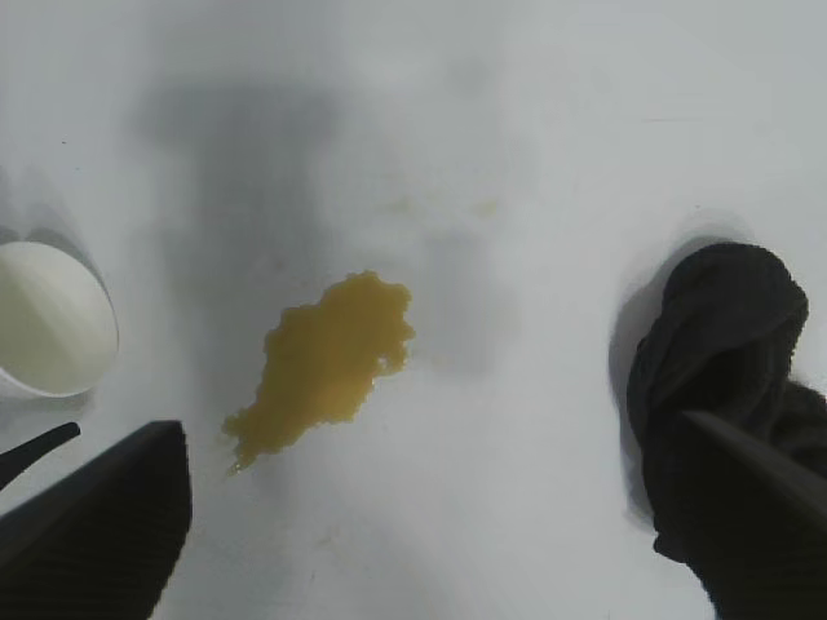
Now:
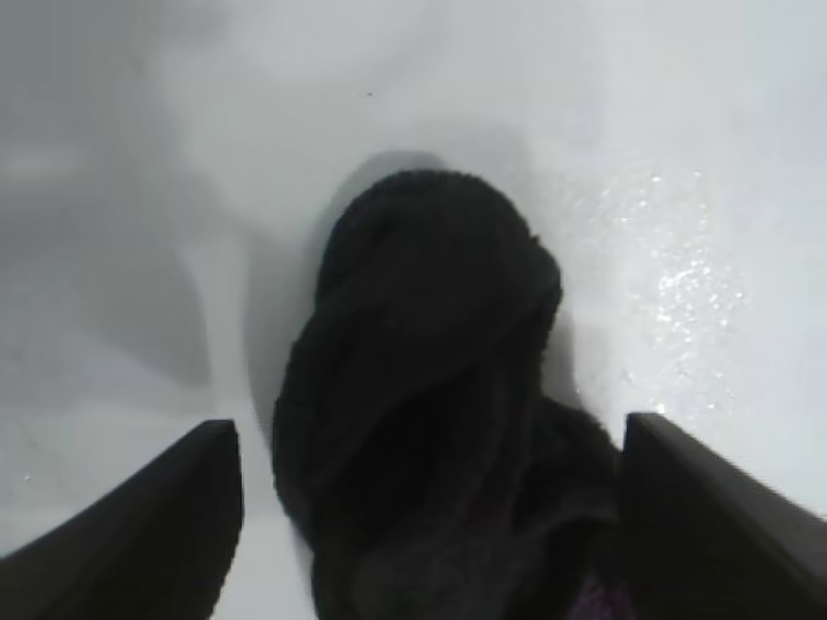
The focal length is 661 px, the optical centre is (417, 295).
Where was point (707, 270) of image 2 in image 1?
out of view
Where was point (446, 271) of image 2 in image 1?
[746, 289]
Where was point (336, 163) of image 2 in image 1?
[674, 241]
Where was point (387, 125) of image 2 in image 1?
[705, 224]
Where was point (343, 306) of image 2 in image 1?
[683, 305]
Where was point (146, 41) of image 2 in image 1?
[583, 176]
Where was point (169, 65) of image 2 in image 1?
[592, 188]
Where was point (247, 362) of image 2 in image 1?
[604, 345]
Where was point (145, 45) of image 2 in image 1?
[582, 178]
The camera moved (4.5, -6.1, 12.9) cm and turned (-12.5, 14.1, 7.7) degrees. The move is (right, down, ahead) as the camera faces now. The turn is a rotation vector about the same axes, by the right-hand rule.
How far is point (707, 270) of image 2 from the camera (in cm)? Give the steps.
Same point in image 1: out of view, so can't triangulate
Depth ≈ 14.4 cm
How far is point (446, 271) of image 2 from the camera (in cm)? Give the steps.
Same point in image 1: (746, 289)
Lens distortion: small
Without the rotation = (746, 289) rotated by (12.5, -14.1, -7.7) degrees = (556, 117)
Parallax in y = 117 - 271 = -154 px
Pixels from centre = 117 - 295 = -178 px
Depth = (focal length · move down - pixels from centre · move ahead) / parallax = (661 · (-6.1) - (-178) · 12.9) / (-154) = (-4032.1 - (-2296.2)) / (-154) = -1735.9 / (-154) = 11.3 cm
